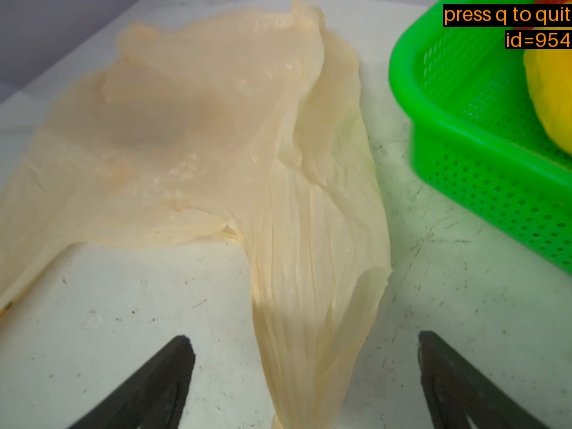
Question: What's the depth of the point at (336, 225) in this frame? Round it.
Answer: 14cm

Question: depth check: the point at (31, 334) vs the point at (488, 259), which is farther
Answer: the point at (31, 334)

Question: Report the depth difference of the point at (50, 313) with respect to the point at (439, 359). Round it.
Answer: 15cm

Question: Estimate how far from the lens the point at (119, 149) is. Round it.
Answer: 29cm

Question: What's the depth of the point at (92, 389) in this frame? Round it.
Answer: 19cm

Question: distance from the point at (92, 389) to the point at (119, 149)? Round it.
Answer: 22cm

